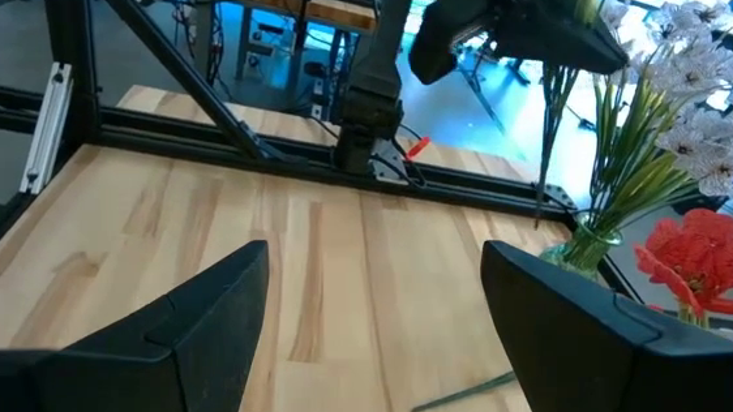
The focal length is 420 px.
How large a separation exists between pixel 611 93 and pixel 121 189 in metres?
0.52

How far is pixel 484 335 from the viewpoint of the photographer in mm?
471

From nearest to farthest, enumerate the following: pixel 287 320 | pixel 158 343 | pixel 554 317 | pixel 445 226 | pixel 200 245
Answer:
pixel 158 343, pixel 554 317, pixel 287 320, pixel 200 245, pixel 445 226

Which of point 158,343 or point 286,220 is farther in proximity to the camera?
point 286,220

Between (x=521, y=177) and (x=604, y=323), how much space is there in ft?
2.47

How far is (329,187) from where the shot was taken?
608mm

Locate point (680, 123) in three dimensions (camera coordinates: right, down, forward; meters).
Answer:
(0.236, -0.063, 0.326)

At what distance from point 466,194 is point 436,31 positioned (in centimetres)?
42.2

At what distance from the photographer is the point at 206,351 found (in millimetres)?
66

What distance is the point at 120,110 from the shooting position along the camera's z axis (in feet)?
1.90

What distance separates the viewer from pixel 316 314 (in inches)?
16.92

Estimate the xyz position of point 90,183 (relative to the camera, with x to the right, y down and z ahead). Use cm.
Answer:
(-32.7, -2.7, 48.3)

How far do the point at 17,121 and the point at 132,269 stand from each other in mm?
295

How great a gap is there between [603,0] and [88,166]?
0.56m

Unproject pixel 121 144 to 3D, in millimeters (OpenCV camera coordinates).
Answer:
(-326, -82, 544)

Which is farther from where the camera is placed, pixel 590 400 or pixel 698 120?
pixel 698 120

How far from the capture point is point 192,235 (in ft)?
1.52

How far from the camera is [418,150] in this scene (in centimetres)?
71.4

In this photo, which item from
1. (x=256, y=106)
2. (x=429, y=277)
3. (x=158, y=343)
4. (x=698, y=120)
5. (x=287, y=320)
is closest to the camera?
(x=158, y=343)

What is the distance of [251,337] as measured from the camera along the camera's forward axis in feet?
0.29

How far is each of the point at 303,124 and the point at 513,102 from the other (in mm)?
3341

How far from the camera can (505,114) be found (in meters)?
3.39

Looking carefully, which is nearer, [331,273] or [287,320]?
[287,320]
